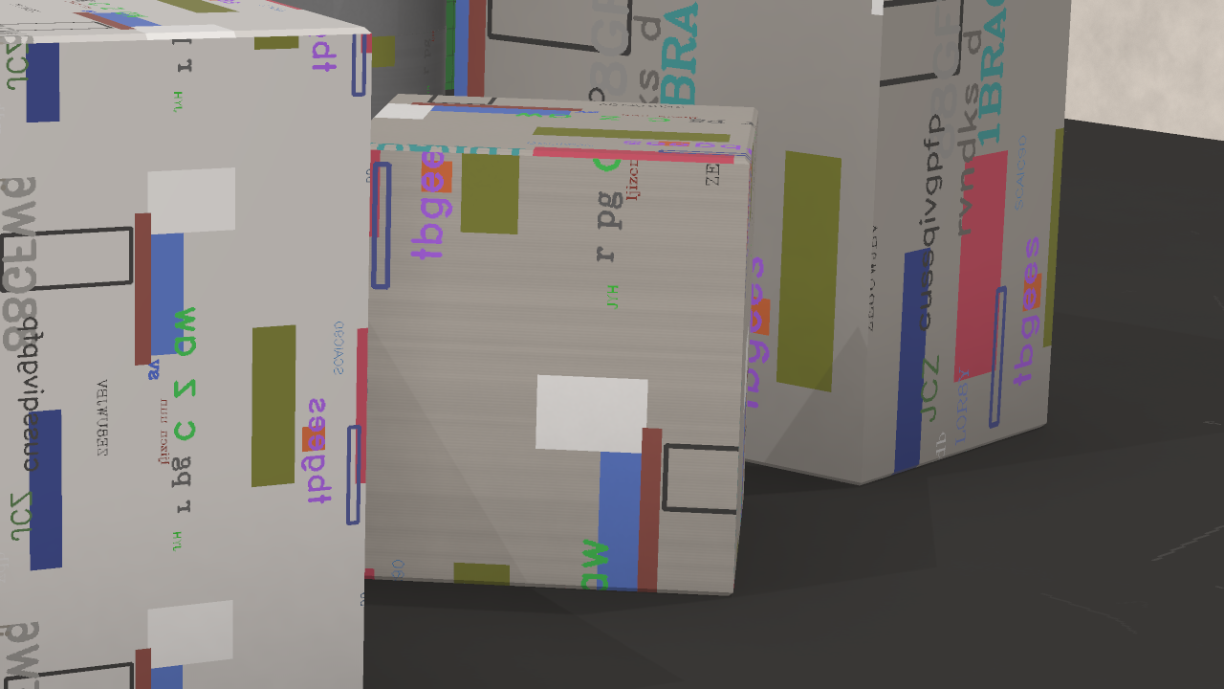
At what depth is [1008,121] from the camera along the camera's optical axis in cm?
62.6

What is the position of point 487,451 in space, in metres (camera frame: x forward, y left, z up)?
(0.528, 0.020, -0.017)

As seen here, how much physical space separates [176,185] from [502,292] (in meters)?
0.100

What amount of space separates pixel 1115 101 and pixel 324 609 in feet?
12.071

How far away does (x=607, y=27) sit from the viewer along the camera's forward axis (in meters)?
0.624

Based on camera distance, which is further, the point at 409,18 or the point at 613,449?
the point at 409,18

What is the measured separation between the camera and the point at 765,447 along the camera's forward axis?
2.021 feet

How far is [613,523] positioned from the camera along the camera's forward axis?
1.736ft

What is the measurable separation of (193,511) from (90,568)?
0.016 m

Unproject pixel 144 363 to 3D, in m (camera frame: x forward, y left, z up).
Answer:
(0.435, 0.062, -0.002)

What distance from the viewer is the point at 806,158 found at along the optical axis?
600mm

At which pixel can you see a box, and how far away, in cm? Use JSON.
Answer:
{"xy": [558, 343], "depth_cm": 52.4}

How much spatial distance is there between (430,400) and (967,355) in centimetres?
14.0

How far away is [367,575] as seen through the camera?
0.534 m

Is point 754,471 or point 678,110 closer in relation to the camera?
point 678,110

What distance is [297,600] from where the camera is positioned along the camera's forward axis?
0.452m

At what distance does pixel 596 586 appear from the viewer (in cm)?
53.2

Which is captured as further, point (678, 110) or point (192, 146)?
point (678, 110)
